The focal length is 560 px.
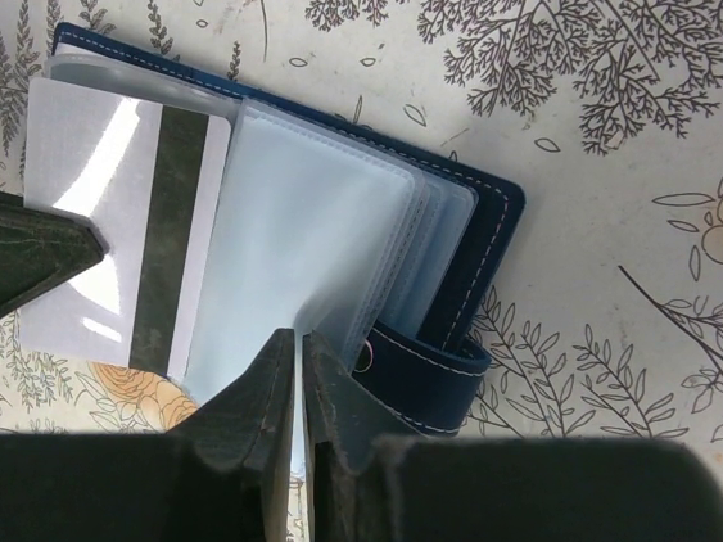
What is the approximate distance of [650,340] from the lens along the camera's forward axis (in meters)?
0.13

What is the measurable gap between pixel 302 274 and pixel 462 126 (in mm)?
55

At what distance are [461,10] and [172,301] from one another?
0.11 m

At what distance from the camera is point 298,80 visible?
0.511ft

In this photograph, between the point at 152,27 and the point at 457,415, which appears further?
the point at 152,27

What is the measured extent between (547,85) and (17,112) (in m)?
0.20

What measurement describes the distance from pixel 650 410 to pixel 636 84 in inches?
2.83

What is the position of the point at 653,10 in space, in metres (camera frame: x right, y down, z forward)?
(0.059, -0.054, 0.121)

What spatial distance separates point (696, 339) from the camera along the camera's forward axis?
12.7 centimetres

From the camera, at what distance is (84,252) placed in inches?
5.97

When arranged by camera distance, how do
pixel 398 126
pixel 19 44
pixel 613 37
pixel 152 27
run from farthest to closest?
pixel 19 44, pixel 152 27, pixel 398 126, pixel 613 37

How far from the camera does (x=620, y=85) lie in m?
0.12

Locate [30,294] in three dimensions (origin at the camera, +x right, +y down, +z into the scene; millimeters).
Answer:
(-96, 7, 150)

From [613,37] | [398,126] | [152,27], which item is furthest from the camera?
[152,27]

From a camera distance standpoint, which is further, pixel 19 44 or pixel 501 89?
pixel 19 44

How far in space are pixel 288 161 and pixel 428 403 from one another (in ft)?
0.23

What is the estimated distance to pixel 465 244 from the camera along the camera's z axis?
5.41 inches

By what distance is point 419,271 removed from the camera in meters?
0.14

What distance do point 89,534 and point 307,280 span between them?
11.8 centimetres

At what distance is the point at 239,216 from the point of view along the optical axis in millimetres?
154

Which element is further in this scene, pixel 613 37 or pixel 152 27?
pixel 152 27

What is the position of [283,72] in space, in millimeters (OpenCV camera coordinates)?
(-23, -57, 157)

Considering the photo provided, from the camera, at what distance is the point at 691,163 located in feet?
0.40
